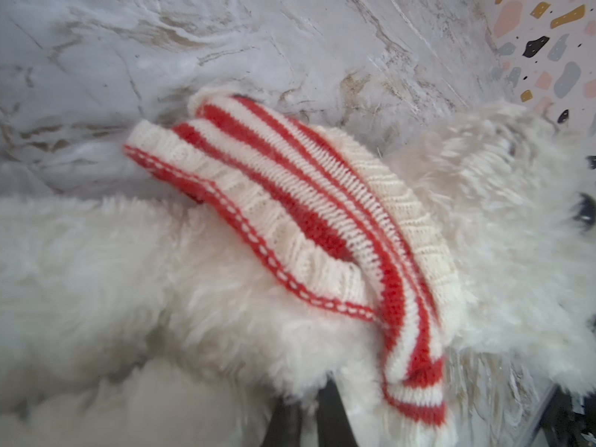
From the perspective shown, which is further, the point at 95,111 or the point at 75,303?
the point at 95,111

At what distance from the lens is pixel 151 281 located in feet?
0.271

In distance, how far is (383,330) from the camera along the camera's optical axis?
0.085 meters

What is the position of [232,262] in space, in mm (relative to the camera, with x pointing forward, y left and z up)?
(82, 21, -12)

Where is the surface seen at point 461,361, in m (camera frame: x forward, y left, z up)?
(0.238, -0.164, -0.129)

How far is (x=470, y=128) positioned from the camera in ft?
0.338

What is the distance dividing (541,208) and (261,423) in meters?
0.124

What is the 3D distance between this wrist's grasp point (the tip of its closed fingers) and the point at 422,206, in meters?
0.077

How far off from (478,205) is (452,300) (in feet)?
0.117

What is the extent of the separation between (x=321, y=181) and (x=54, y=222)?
8.4cm

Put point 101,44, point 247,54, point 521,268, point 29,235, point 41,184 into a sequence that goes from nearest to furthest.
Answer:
1. point 29,235
2. point 521,268
3. point 41,184
4. point 101,44
5. point 247,54

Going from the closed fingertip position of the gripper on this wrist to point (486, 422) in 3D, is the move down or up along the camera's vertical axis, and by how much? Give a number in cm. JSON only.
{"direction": "down", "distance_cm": 13.0}

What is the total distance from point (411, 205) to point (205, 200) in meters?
0.076

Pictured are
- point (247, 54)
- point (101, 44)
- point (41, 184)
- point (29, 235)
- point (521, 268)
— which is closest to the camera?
point (29, 235)

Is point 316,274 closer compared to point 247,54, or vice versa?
point 316,274

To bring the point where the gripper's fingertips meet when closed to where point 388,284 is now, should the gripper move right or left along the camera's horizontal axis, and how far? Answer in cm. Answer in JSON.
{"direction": "right", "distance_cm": 2.6}

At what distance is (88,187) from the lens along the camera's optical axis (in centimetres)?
13.5

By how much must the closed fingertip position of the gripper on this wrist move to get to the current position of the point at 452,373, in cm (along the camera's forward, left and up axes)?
(13.6, -14.5, -7.8)

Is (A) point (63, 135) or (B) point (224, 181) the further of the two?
(A) point (63, 135)

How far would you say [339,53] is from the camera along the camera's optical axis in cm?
26.6

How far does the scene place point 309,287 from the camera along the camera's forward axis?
2.89 inches

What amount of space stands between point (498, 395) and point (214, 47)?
0.408 m

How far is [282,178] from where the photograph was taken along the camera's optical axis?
0.297 ft

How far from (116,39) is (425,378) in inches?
9.18

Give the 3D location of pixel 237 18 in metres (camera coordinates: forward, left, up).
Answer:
(0.212, 0.048, 0.153)

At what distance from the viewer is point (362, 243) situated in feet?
0.266

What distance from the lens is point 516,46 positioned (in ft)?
1.878
